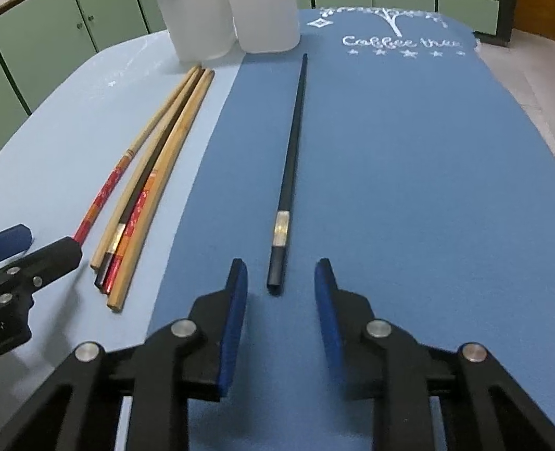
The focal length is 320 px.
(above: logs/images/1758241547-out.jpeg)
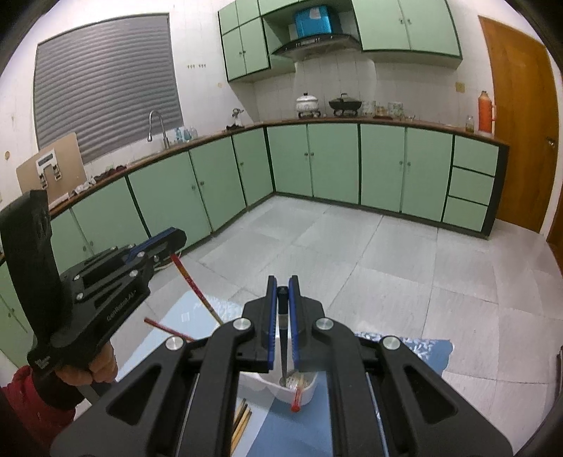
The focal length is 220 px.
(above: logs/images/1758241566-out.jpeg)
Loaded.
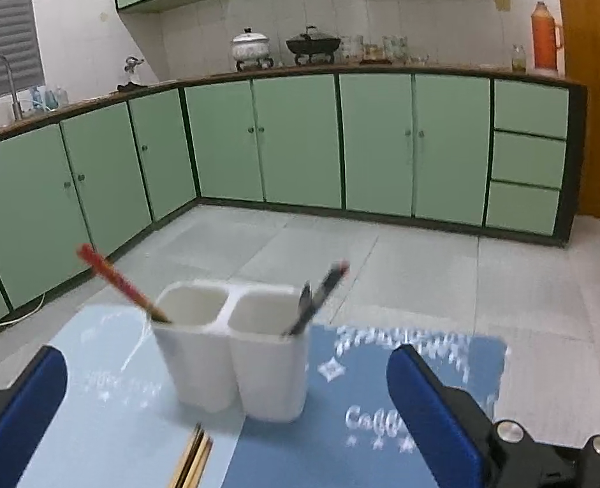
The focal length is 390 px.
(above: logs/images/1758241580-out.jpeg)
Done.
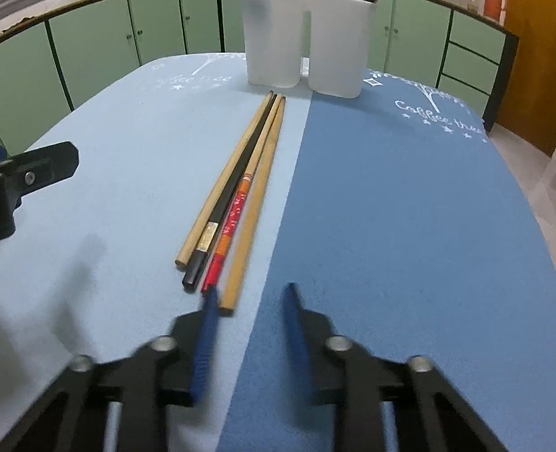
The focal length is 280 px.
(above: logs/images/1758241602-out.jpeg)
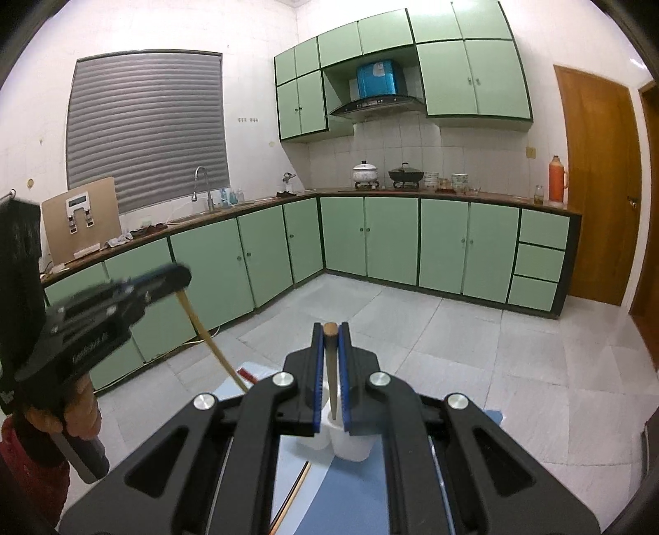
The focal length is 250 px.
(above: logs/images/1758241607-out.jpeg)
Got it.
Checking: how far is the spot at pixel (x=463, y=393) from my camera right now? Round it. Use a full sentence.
The spot at pixel (x=463, y=393) lies at roughly 97 centimeters from the camera.
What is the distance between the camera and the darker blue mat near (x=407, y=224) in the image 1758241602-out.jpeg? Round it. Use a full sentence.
In camera coordinates, the darker blue mat near (x=407, y=224) in the image 1758241602-out.jpeg has a depth of 16 centimeters.
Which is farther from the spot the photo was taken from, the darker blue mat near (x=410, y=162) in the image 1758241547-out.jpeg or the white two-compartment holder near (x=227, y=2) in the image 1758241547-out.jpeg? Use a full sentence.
Of the darker blue mat near (x=410, y=162) in the image 1758241547-out.jpeg and the white two-compartment holder near (x=227, y=2) in the image 1758241547-out.jpeg, the one sitting further away is the white two-compartment holder.
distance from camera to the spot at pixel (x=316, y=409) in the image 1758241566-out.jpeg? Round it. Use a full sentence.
Judging by eye, the spot at pixel (x=316, y=409) in the image 1758241566-out.jpeg is 25 centimeters from the camera.
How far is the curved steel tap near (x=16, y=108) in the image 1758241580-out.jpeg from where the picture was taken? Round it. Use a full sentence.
From where the picture was taken, the curved steel tap near (x=16, y=108) in the image 1758241580-out.jpeg is about 148 centimeters away.
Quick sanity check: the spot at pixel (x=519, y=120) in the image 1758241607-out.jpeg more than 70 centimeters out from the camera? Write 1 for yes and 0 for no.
1
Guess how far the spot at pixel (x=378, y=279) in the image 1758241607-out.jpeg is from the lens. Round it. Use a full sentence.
The camera's distance to the spot at pixel (x=378, y=279) in the image 1758241607-out.jpeg comes out to 214 centimeters.
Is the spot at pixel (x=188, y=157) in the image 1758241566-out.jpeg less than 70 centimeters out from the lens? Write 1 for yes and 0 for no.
0
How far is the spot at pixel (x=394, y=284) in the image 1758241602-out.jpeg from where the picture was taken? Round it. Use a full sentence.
The distance from the camera to the spot at pixel (x=394, y=284) in the image 1758241602-out.jpeg is 14 centimeters.
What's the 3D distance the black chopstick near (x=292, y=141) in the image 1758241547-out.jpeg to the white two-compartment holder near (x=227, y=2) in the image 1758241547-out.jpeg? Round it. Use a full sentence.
The distance of the black chopstick near (x=292, y=141) in the image 1758241547-out.jpeg from the white two-compartment holder near (x=227, y=2) in the image 1758241547-out.jpeg is about 19 centimeters.
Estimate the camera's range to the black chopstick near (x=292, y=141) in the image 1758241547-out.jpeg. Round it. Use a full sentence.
The distance between the lens and the black chopstick near (x=292, y=141) in the image 1758241547-out.jpeg is 19 centimeters.
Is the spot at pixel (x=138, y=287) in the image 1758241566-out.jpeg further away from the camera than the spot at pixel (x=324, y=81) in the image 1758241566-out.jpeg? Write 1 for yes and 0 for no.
0
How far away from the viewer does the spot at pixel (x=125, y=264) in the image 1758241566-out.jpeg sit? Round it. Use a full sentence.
The spot at pixel (x=125, y=264) in the image 1758241566-out.jpeg is at a depth of 14 centimeters.
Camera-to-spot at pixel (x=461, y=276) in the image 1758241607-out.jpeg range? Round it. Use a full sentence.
The scene depth at the spot at pixel (x=461, y=276) in the image 1758241607-out.jpeg is 166 centimeters.
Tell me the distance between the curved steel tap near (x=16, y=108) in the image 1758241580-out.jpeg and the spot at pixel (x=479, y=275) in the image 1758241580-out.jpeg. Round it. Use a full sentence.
The straight-line distance between the curved steel tap near (x=16, y=108) in the image 1758241580-out.jpeg and the spot at pixel (x=479, y=275) in the image 1758241580-out.jpeg is 228 centimeters.
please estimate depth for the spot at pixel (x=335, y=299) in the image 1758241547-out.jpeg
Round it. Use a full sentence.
The scene depth at the spot at pixel (x=335, y=299) in the image 1758241547-out.jpeg is 10 centimeters.
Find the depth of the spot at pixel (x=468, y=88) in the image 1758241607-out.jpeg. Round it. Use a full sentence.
Relative to the camera, the spot at pixel (x=468, y=88) in the image 1758241607-out.jpeg sits at a depth of 119 centimeters.
